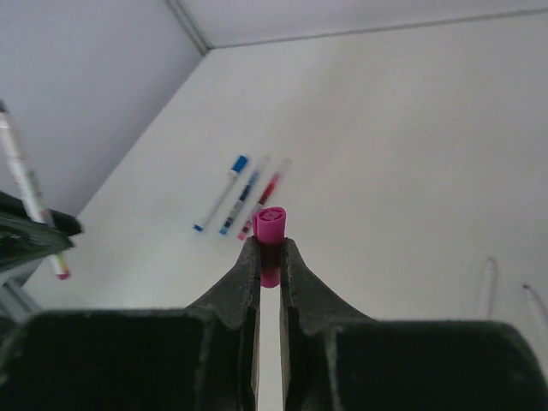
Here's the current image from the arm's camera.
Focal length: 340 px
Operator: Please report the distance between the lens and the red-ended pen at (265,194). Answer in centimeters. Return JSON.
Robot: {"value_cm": 49.7}
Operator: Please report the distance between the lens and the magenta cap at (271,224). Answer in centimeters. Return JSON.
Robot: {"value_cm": 13.1}
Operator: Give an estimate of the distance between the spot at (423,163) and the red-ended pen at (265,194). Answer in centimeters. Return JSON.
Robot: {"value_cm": 21.8}
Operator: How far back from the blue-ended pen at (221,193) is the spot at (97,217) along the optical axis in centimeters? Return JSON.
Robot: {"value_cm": 13.5}
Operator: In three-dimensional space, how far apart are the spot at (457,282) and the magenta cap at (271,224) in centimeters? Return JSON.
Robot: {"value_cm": 27.5}
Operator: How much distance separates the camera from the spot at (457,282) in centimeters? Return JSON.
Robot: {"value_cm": 32.7}
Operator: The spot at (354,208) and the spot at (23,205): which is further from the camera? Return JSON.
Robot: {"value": "spot at (354,208)"}
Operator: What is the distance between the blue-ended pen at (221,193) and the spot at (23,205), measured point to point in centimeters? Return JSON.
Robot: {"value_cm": 32.3}
